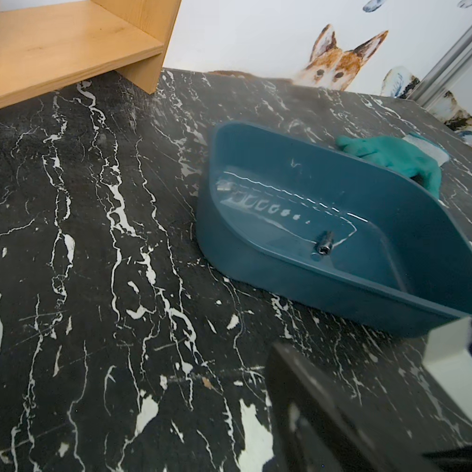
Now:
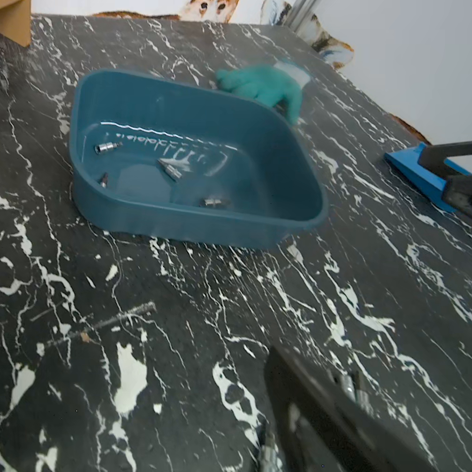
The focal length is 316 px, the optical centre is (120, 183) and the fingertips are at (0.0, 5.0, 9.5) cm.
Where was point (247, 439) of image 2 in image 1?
out of view
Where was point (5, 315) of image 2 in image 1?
[131, 338]
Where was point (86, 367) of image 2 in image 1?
[208, 415]
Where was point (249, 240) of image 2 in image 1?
[387, 321]
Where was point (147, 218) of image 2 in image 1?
[275, 270]
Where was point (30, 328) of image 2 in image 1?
[154, 358]
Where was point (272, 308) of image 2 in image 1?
[420, 411]
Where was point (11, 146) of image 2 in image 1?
[137, 179]
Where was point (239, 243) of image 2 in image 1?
[374, 323]
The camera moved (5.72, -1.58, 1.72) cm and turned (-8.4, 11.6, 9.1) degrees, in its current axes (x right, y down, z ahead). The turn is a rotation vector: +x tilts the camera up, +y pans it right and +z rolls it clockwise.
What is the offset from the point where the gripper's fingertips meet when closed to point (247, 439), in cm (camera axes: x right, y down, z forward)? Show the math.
Match in image 1: out of view, so can't triangulate
Estimated depth ≈ 22.0 cm
Right of the camera ≈ 8.9 cm
Down from the camera ≈ 16.8 cm
From the fingertips = (right, down, depth) − fingertips = (8.9, 16.8, 22.0) − (0.0, 5.0, 9.5) = (8.9, 11.8, 12.5) cm
Would closing now pinch that exact spot? no
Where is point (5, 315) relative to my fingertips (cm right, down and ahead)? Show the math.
Match in image 1: (131, 338)
Lens distortion: small
Corrected for the turn = (131, 338) rotated by (8.4, -11.6, -9.1) degrees = (88, 286)
Parallax in x = 88 − 5 = 83 px
Pixels from centre = 88 − 120 = -32 px
Depth = (focal length × move right − pixels from centre × move ahead) / parallax = (316 × 5.72 − (-32) × 1.72) / 83 = (1807.52 − (-55.04)) / 83 = 1862.56 / 83 = 22.4 cm
Right of the camera ≈ -8.2 cm
Down from the camera ≈ 8.9 cm
From the fingertips = (right, down, depth) − fingertips = (-8.2, 8.9, 22.4) − (0.0, 5.0, 9.5) = (-8.2, 3.9, 12.9) cm
Would closing now pinch that exact spot? no
